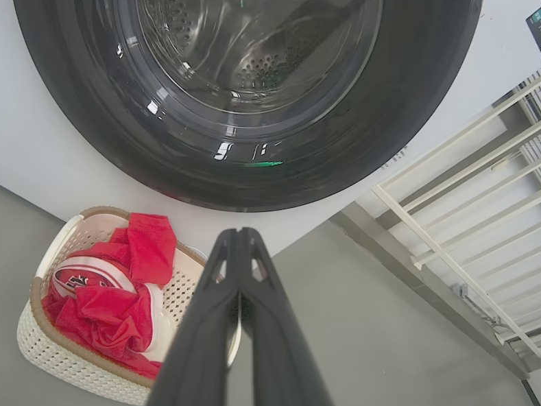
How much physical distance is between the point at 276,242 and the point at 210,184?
18.8 cm

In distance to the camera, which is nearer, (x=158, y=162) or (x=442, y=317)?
(x=158, y=162)

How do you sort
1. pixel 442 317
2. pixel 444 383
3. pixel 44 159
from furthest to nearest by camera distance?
pixel 442 317 → pixel 444 383 → pixel 44 159

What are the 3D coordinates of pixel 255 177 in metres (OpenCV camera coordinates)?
(-0.021, -0.036, 0.480)

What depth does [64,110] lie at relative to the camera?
1.330 feet

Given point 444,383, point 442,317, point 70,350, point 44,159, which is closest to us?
point 70,350

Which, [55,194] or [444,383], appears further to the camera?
[444,383]

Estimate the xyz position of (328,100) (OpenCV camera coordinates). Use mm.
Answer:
(76, -134, 452)

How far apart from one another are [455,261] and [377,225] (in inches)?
19.87

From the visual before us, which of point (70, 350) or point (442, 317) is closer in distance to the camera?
point (70, 350)

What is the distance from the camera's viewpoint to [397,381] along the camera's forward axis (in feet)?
3.913

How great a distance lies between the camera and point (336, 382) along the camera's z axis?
0.924m

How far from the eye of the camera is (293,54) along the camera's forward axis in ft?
1.466

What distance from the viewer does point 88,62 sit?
37.7 centimetres

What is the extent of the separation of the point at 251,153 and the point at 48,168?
1.053ft

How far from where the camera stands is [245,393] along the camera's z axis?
0.638m

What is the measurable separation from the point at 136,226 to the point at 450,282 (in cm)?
219.5

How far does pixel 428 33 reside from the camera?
37.9 centimetres

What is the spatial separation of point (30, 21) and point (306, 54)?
32.7cm

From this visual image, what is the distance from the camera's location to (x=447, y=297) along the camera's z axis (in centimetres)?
206.5

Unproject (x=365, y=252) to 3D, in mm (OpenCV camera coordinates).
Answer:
(487, 259, 1763)

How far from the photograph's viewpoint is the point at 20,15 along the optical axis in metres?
0.338

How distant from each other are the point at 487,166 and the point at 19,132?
1.945m
